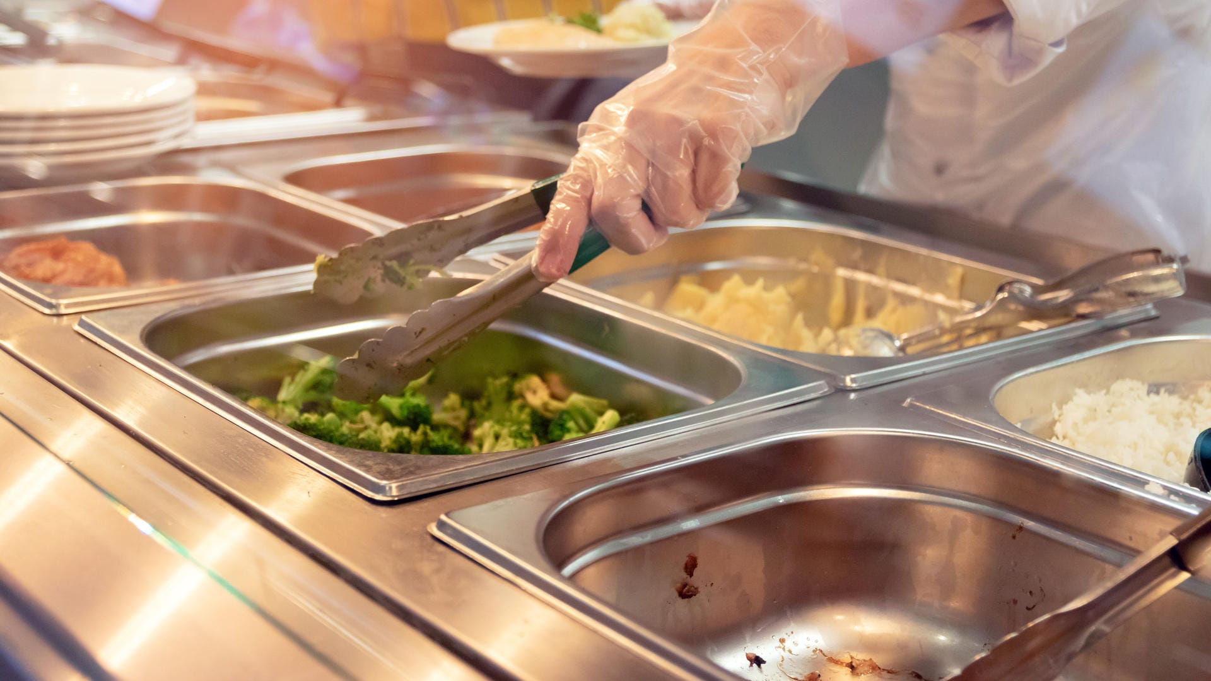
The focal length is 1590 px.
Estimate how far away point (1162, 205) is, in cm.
104.1
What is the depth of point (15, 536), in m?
0.630
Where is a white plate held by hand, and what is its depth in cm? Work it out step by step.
Pixel: (564, 56)
Edges: (446, 44), (664, 59)
Size in pixels = √((664 − 446)² + (59 − 44)²) = 219 px
Real size ≈ 16.0 cm
Distance from the camera = focal length × real size ÷ size in pixels = 1590 × 16.0 ÷ 219 = 116.2 cm
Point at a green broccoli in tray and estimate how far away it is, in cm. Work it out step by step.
Pixel: (439, 422)
Edges: (246, 400), (620, 418)
Size in pixels = √((620 − 246)² + (418 − 400)²) = 374 px
Real size ≈ 20.1 cm
Distance from the camera = focal length × real size ÷ size in pixels = 1590 × 20.1 ÷ 374 = 85.5 cm
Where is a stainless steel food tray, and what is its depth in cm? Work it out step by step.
Pixel: (514, 342)
Edges: (77, 324), (822, 390)
Size in pixels = √((822 − 77)² + (390 − 324)²) = 748 px
Real size ≈ 39.9 cm
Distance from the camera = focal length × real size ÷ size in pixels = 1590 × 39.9 ÷ 748 = 84.8 cm
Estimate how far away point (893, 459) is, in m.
0.723
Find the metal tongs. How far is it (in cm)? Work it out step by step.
Pixel: (1039, 304)
Edges: (846, 346), (1180, 268)
Size in pixels = √((1180 − 846)² + (346 − 268)²) = 343 px
Real size ≈ 19.3 cm
Distance from the camera = focal length × real size ÷ size in pixels = 1590 × 19.3 ÷ 343 = 89.5 cm
